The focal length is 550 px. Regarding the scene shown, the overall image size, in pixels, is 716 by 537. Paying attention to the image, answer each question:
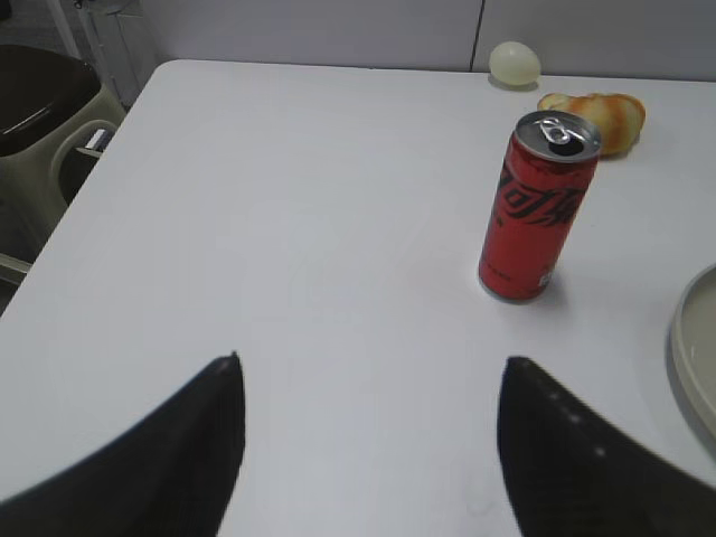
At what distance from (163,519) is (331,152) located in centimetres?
51.4

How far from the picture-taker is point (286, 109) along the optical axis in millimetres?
626

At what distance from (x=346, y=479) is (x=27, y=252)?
1131mm

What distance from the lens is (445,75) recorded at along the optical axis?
0.687m

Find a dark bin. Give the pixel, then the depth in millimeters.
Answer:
(39, 123), 906 millimeters

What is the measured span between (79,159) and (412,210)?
0.755 metres

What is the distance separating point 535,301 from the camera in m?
0.440

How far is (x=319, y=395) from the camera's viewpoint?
0.379 meters

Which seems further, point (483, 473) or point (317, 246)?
point (317, 246)

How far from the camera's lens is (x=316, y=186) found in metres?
0.534

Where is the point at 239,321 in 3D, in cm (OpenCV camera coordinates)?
(-9.3, 5.3, 42.1)

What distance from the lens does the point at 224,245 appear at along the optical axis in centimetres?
47.5

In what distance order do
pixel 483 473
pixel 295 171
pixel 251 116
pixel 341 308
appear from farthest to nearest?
pixel 251 116, pixel 295 171, pixel 341 308, pixel 483 473

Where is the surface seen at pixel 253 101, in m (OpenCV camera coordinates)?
(-0.125, -0.175, 0.636)

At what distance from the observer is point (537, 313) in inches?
16.98

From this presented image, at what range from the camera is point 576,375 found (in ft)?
1.292

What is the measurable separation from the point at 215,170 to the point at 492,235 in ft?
0.945

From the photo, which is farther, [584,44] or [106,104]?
[106,104]
